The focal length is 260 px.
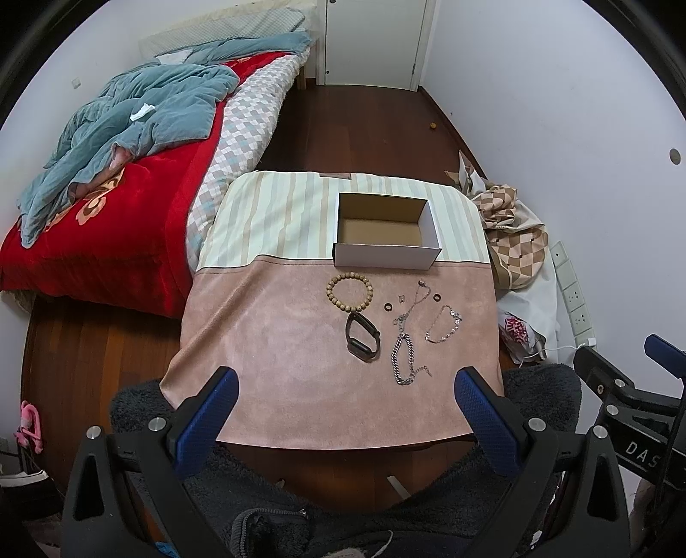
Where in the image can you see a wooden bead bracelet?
(350,292)

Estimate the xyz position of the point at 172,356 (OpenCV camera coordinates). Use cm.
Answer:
(-62.8, 23.7, 78.6)

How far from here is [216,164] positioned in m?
0.55

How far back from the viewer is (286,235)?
1.558 feet

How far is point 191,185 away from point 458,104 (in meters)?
1.70

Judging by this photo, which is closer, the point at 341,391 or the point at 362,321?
the point at 341,391

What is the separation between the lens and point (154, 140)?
0.54 m

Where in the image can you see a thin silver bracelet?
(444, 324)

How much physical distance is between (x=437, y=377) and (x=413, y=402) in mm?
56

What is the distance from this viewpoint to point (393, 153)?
1341mm

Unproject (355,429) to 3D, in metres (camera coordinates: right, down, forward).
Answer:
(0.016, 0.203, 0.349)

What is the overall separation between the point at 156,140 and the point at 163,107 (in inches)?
5.57

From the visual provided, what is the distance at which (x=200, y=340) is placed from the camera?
14.77 inches

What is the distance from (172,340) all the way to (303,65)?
219.6 cm

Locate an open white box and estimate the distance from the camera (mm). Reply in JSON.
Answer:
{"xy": [386, 234], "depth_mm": 503}

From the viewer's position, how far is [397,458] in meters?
0.71

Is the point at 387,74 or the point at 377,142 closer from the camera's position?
the point at 377,142

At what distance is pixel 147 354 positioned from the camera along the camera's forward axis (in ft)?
2.54

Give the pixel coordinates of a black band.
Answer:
(362, 335)

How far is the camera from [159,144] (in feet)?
1.78

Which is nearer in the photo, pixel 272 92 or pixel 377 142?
pixel 272 92

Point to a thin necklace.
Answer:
(420, 296)

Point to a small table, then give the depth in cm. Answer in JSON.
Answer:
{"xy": [279, 386], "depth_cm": 37.0}
